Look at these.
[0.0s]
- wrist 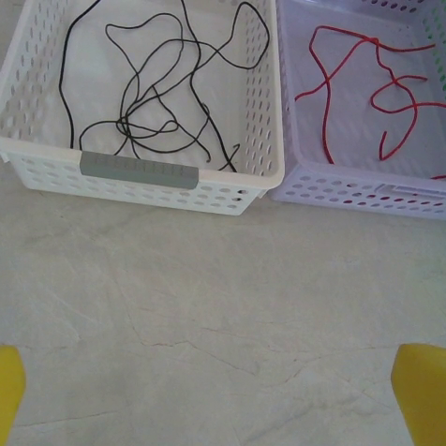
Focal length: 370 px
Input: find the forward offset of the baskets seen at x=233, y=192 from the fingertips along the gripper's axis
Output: 203 mm
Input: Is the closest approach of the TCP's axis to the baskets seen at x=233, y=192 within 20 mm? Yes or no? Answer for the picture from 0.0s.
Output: no
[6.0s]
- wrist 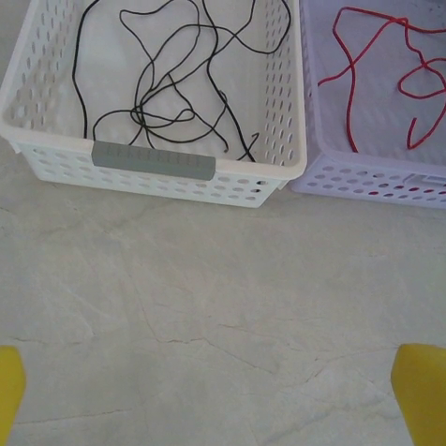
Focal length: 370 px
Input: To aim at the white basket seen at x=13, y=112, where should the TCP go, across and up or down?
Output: left: 130 mm, up: 33 mm
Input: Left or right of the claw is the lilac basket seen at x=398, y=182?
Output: right
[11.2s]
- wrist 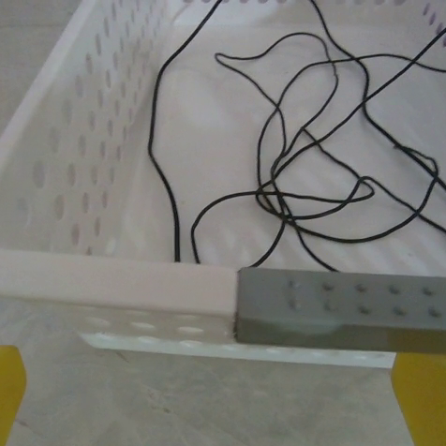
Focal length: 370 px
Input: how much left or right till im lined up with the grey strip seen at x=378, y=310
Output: right: 32 mm
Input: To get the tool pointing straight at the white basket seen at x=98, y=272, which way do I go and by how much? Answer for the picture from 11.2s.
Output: left: 22 mm, up: 32 mm
